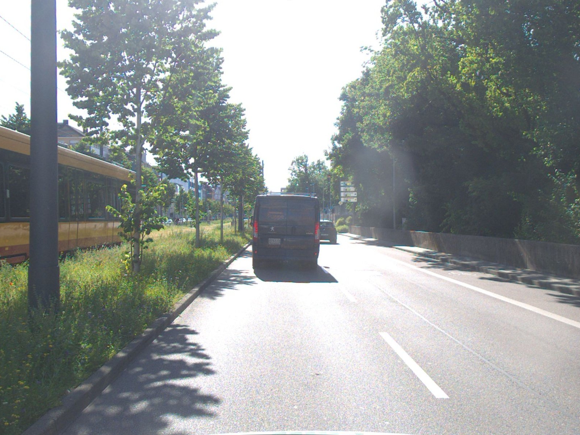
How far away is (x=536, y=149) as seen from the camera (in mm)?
18710

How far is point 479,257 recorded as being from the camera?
71.4 ft

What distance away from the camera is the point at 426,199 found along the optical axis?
33593 millimetres

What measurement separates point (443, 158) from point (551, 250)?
1620 centimetres

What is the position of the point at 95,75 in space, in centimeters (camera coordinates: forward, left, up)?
(1185, 396, 274)

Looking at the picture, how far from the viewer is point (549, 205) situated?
18.7 metres

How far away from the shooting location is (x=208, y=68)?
12566 mm

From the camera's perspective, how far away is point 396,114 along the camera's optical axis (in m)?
31.1

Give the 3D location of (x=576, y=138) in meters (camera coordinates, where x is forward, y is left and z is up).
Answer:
(16.82, -8.21, 2.15)

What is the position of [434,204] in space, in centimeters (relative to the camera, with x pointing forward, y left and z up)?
(3150, -779, 65)

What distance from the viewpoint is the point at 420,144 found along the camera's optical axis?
101ft

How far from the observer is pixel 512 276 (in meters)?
16.3

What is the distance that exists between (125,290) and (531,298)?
7.79m

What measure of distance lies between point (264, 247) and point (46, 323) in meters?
11.0

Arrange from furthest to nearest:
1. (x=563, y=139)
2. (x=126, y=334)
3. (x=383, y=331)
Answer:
(x=563, y=139), (x=383, y=331), (x=126, y=334)

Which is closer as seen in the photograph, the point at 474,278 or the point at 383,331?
the point at 383,331

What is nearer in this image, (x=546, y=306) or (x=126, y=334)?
(x=126, y=334)

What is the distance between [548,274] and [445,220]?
38.4 ft

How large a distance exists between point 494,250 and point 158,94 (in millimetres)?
12896

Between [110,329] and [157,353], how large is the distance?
0.64m

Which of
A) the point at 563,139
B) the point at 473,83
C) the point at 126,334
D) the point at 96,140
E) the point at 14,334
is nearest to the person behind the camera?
the point at 14,334

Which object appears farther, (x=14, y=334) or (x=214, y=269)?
(x=214, y=269)

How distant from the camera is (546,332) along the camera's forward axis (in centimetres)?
816
